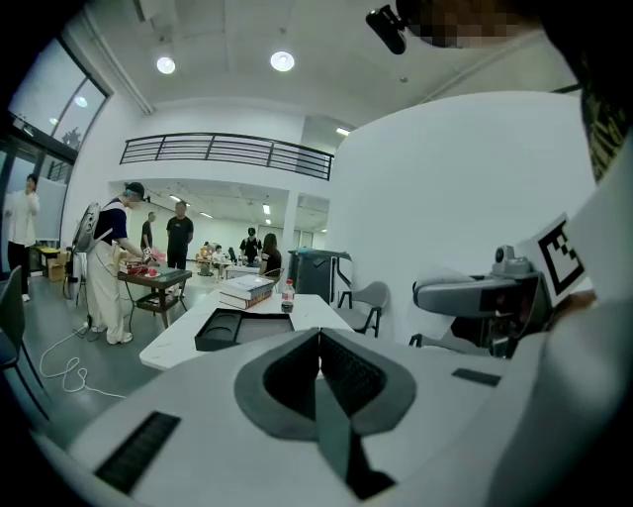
Question: What distance separates pixel (x=424, y=177) from the camera? Give it in m. A rough figure will do.
Answer: 1.1 m

Question: Give the pixel coordinates of the black tray.
Answer: (x=232, y=326)

Question: Locate a bottle and estimate the distance from the camera (m).
Answer: (x=288, y=295), 0.7 m

